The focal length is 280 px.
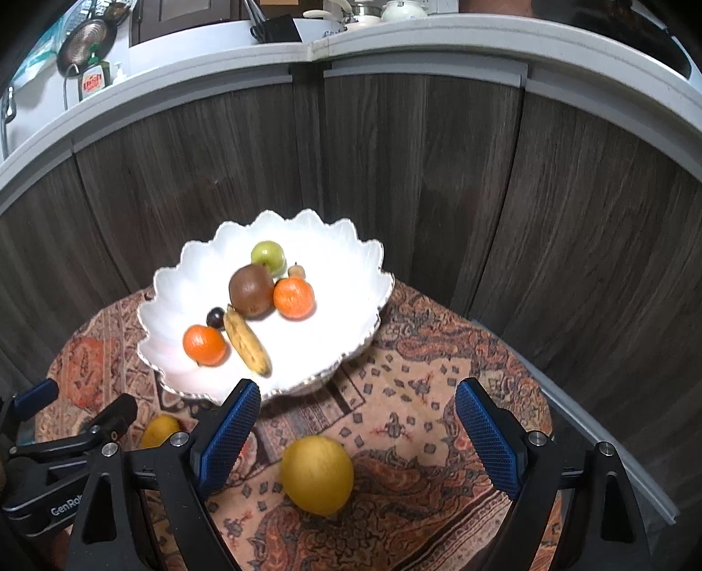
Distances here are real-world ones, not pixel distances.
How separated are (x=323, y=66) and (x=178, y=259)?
44.1 centimetres

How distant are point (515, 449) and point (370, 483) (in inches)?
6.62

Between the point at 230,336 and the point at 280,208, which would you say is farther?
the point at 280,208

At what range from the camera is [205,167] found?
15.64 inches

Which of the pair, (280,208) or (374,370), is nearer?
(374,370)

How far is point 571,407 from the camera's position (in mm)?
257

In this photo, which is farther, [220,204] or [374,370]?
[220,204]

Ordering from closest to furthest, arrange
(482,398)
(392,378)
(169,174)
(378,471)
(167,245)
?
(482,398)
(378,471)
(392,378)
(169,174)
(167,245)

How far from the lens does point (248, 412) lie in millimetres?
95

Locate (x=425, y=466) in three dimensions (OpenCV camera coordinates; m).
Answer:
(0.061, 0.149, 0.189)

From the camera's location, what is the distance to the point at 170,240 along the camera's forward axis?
421mm

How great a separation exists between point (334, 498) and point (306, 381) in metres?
0.09

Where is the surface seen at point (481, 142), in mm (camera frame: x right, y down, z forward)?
(138, -157, 246)

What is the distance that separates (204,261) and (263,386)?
205mm

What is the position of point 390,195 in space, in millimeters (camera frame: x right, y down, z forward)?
(59, -136, 403)

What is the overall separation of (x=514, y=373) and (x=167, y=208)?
21.96 inches

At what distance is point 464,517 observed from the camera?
14.8cm

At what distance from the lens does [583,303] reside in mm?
217

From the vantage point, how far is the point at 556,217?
214mm

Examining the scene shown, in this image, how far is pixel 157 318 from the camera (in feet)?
0.84

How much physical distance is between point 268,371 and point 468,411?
0.654 ft

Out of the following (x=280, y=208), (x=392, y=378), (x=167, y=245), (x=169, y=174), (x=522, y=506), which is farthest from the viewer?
(x=280, y=208)

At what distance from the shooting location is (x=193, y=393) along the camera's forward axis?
186 mm
